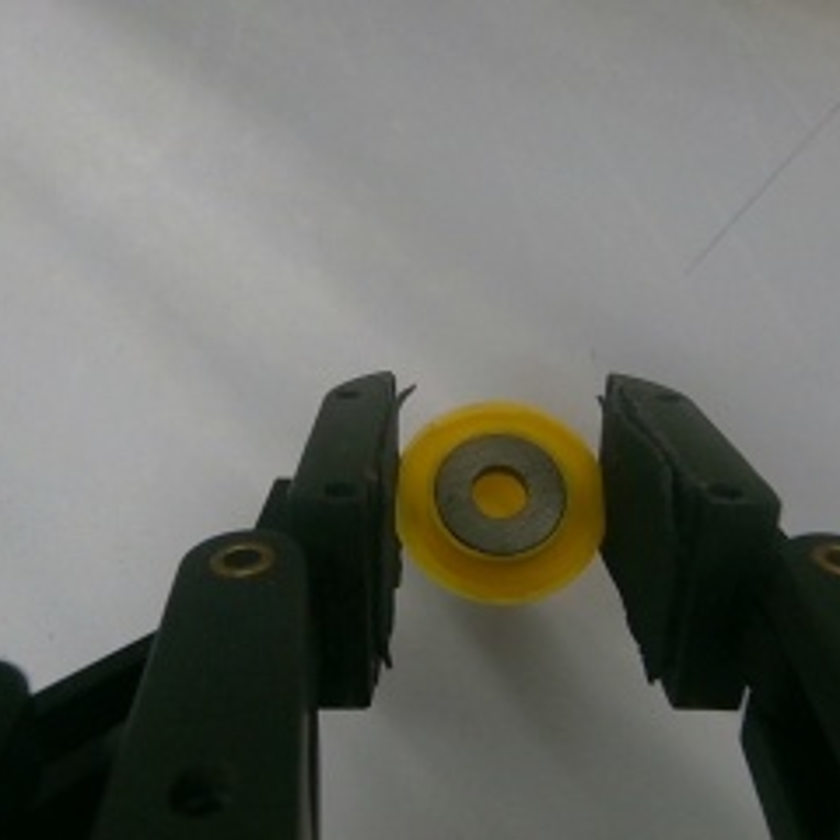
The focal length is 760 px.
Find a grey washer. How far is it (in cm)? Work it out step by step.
Location: (495, 453)
Opposite edges: (455, 450), (544, 539)
Span in the image = √((544 - 455)² + (539 - 450)²) = 126 px
Actual span ≈ 1.5 cm
Depth = focal length × actual span / span in the image = 760 × 1.5 / 126 = 9.0 cm
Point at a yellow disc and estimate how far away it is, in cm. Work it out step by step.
Location: (498, 505)
Opposite edges: (500, 404), (500, 603)
Span in the image = 603 - 404 = 199 px
Actual span ≈ 2.4 cm
Depth = focal length × actual span / span in the image = 760 × 2.4 / 199 = 9.2 cm
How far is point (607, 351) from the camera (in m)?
0.15
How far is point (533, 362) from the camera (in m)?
0.15
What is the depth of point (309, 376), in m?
0.15
